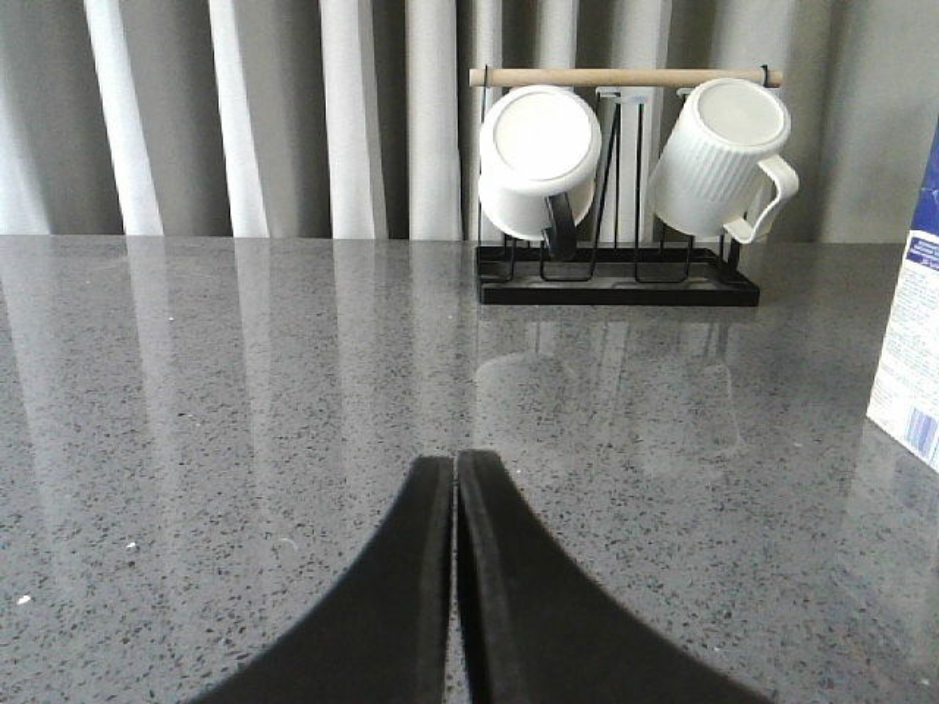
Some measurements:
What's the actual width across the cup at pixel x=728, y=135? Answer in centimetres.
roughly 9.6 centimetres

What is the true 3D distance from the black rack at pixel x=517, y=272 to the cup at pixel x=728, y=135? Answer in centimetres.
roughly 20.9 centimetres

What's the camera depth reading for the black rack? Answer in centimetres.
roughly 63.9 centimetres

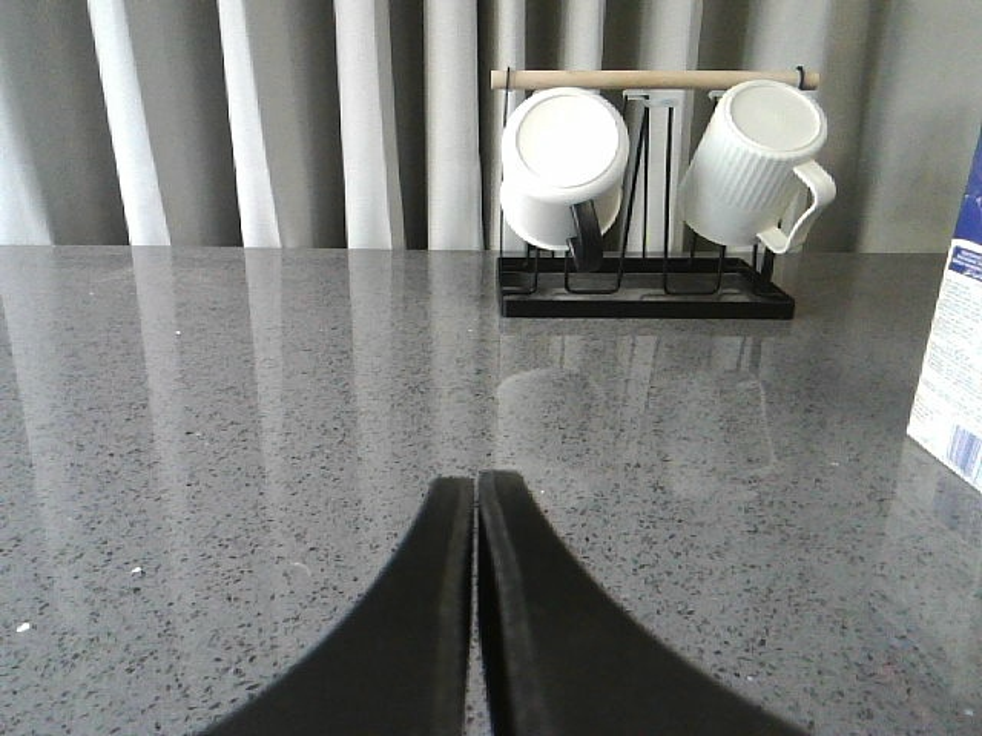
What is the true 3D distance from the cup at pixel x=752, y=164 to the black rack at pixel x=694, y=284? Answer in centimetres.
roughly 14.4 centimetres

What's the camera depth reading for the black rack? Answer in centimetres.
roughly 63.4 centimetres

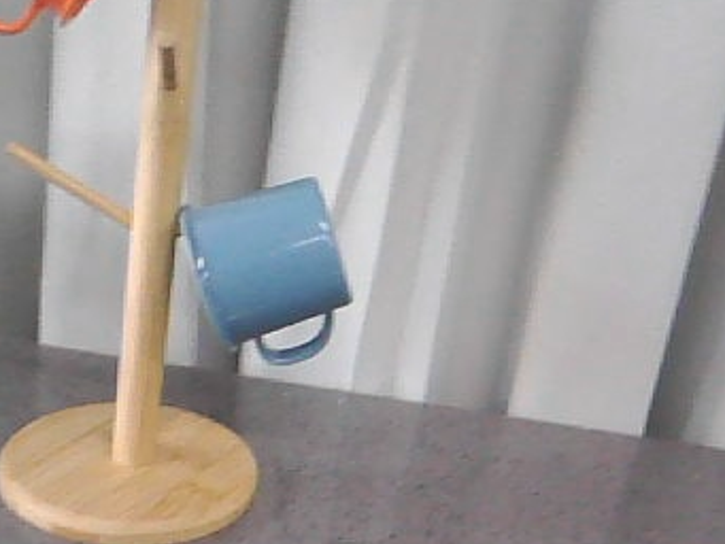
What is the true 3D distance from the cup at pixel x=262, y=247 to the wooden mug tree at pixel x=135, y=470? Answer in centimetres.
roughly 14.3 centimetres

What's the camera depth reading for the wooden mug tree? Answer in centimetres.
roughly 54.3 centimetres

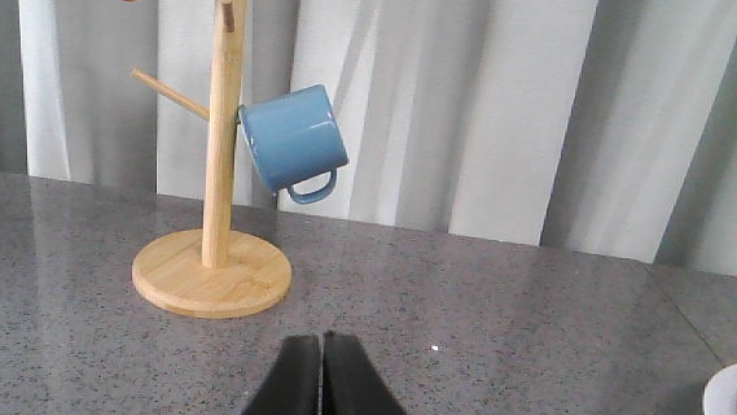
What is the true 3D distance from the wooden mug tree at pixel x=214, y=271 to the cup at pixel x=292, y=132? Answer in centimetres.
roughly 13.9 centimetres

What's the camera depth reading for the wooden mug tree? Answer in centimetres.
roughly 52.5 centimetres

